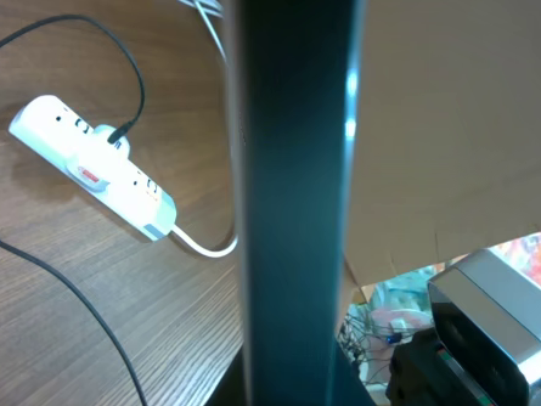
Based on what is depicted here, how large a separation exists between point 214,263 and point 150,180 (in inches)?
6.22

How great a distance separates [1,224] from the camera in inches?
14.88

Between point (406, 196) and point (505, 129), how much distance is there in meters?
0.243

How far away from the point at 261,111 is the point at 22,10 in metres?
0.566

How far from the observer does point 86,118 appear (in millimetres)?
500

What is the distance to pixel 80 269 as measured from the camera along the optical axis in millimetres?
423

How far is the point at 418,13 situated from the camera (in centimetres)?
76.2

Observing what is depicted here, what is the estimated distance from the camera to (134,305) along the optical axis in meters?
0.460

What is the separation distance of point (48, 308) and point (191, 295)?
18.9 cm

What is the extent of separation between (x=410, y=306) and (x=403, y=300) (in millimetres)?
56

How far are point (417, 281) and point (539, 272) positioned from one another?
0.665 m

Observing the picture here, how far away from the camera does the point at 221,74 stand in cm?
81.6

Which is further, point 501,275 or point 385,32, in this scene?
point 385,32

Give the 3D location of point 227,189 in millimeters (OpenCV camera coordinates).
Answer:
(-73, -24, 695)

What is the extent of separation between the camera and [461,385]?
15.2 cm

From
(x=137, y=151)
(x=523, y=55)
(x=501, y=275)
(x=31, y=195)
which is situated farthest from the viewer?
(x=523, y=55)

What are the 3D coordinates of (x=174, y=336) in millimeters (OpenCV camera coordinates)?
(-118, 164, 489)

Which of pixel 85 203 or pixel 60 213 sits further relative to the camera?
pixel 85 203

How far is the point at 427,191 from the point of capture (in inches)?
34.38

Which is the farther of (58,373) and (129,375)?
(129,375)

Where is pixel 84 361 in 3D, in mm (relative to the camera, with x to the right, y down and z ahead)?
(-182, 156, 391)

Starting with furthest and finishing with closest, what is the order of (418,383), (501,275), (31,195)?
(31,195) → (418,383) → (501,275)

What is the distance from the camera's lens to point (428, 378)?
6.22 inches
